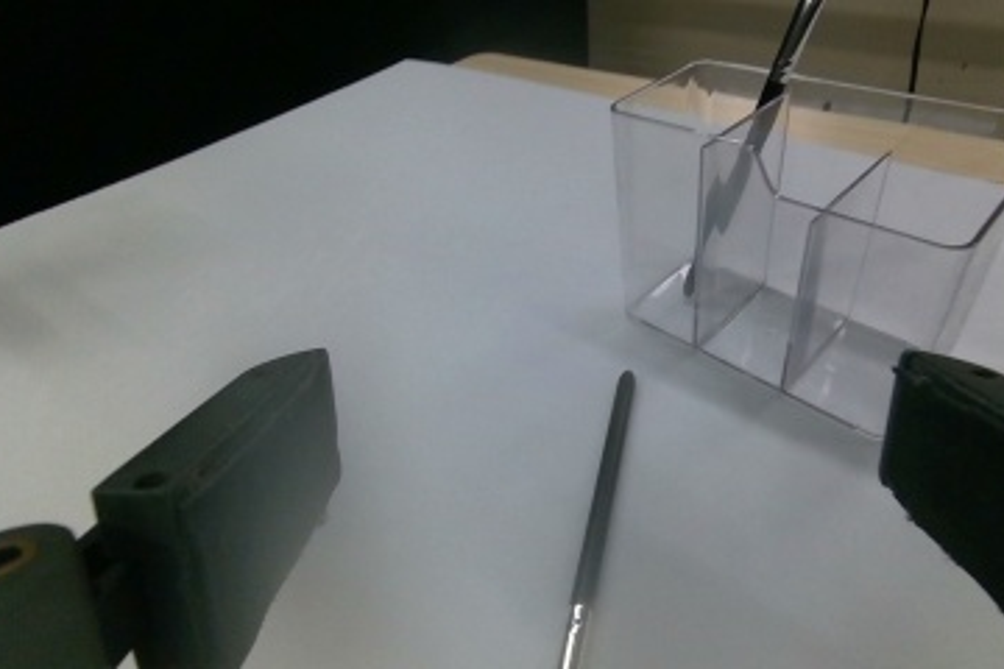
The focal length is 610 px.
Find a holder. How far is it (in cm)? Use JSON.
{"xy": [757, 174], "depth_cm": 19.4}
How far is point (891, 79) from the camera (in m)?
1.30
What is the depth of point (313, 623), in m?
0.20
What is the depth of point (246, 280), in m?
0.35
